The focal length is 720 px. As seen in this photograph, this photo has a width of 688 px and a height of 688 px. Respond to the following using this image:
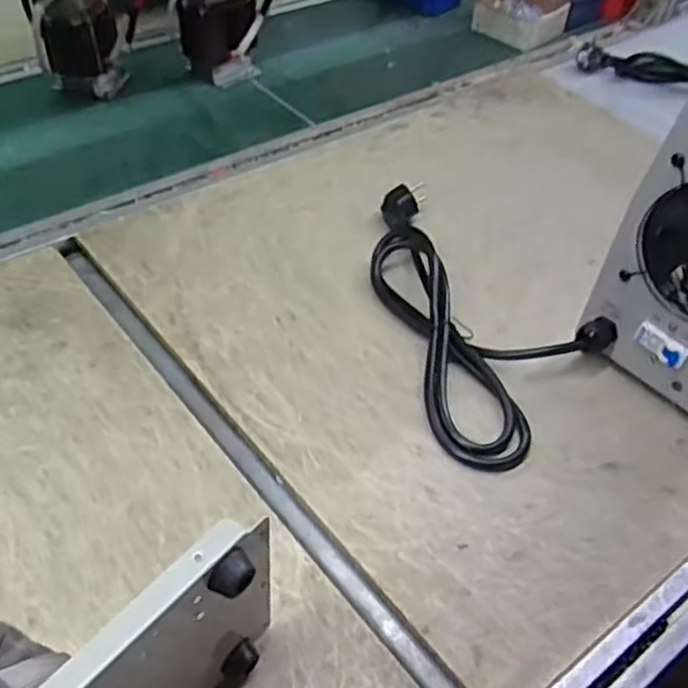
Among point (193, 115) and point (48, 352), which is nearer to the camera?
point (48, 352)

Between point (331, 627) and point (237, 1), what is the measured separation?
0.807 meters

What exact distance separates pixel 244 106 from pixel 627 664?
781mm

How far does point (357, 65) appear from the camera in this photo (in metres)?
1.063

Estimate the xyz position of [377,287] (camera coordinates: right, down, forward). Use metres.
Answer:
(0.033, -0.052, 0.713)

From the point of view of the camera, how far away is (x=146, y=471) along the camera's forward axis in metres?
0.550

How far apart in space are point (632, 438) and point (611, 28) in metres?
0.892

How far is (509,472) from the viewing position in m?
0.569

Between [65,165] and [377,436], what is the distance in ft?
1.650

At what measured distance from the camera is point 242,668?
0.433 m

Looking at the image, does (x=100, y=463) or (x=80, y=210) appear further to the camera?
(x=80, y=210)

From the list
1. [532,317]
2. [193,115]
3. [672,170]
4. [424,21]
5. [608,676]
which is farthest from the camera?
[424,21]

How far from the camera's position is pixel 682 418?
623mm

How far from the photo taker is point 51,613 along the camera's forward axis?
18.27 inches

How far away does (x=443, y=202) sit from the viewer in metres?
0.821

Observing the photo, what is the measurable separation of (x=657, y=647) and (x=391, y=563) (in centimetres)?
19.3

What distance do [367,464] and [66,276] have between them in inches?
14.01

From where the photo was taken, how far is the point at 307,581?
1.615 ft

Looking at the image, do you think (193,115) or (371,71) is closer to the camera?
(193,115)

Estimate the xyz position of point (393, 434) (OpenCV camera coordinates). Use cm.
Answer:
(4.1, 7.7, 58.9)

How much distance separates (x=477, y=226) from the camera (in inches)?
31.33

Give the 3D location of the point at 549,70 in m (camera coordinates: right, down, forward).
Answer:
(0.305, -0.398, 1.119)

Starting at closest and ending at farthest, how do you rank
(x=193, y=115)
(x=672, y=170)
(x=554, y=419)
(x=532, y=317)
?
(x=672, y=170)
(x=554, y=419)
(x=532, y=317)
(x=193, y=115)
